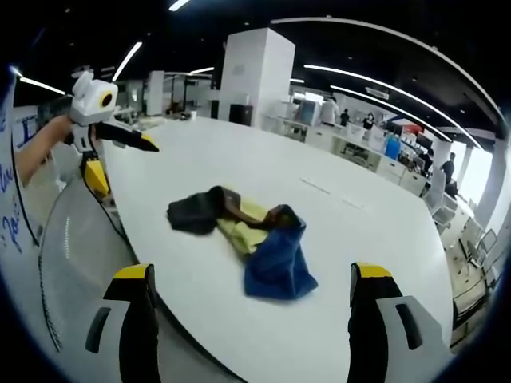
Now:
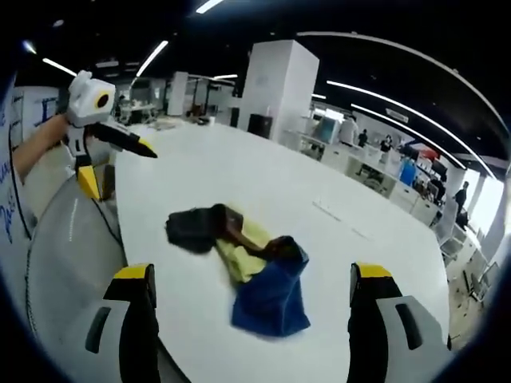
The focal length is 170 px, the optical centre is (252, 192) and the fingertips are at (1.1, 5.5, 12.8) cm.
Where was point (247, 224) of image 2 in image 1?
[244, 202]
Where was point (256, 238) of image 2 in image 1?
[254, 213]
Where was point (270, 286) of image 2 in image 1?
[275, 253]
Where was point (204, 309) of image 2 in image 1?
[215, 284]
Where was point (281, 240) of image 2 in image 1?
[278, 210]
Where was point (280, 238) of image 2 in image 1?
[278, 207]
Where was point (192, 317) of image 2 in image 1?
[206, 293]
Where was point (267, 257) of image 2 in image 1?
[267, 227]
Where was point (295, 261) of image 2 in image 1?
[294, 227]
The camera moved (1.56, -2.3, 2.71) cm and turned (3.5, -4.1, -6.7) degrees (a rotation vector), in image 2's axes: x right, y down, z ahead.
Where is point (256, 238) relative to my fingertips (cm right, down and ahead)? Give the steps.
Same point in image 1: (254, 213)
Lens distortion: too large to triangulate
Estimated depth ≈ 33.0 cm
Right of the camera ≈ 0.8 cm
Down from the camera ≈ 9.2 cm
From the fingertips = (right, down, depth) - fingertips = (0.8, 9.2, 33.0) - (1.1, 5.5, 12.8) = (-0.3, 3.7, 20.2) cm
If I closed now, would that point be between the fingertips? no
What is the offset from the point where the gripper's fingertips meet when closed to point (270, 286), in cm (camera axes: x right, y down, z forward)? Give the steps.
Same point in image 1: (275, 253)
Lens distortion: too large to triangulate
Estimated depth ≈ 22.8 cm
Right of the camera ≈ 2.7 cm
Down from the camera ≈ 14.4 cm
From the fingertips = (right, down, depth) - fingertips = (2.7, 14.4, 22.8) - (1.1, 5.5, 12.8) = (1.6, 8.9, 10.0) cm
If I closed now, would that point be between the fingertips? no
